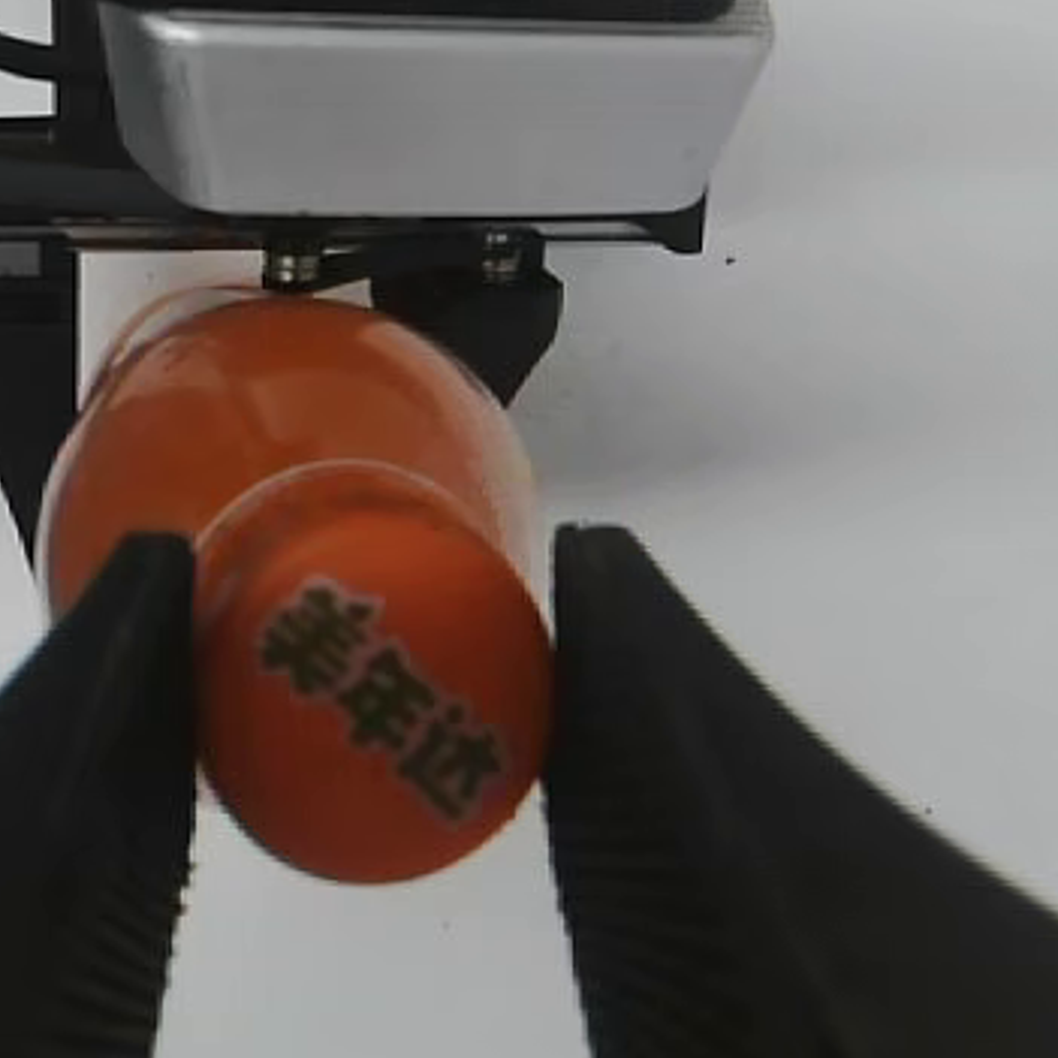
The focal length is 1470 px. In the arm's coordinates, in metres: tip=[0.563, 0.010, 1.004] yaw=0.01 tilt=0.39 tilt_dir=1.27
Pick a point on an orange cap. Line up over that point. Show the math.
Orange cap: pixel (375, 655)
Spot straight below the gripper: (378, 643)
Error right in the image ≈ -0.002 m
Error up in the image ≈ 0.002 m
Image right, in the arm's axes = (cos(yaw), sin(yaw)) = (cos(0.01), sin(0.01)) = (1.000, 0.010)
Image up, in the arm's axes = (-sin(yaw), cos(yaw)) = (-0.010, 1.000)
Move = error right × image right + error up × image up = -0.002 × (1.000, 0.010) + 0.002 × (-0.010, 1.000) = (-0.002, 0.002) m
New position = tip + move = (0.563, 0.010) + (-0.002, 0.002) = (0.561, 0.012) m
Length of the move = √((-0.002)² + 0.002²) = 0.003 m
Lined up before the move (within 0.02 m)? 0.003 < 0.02, so yes
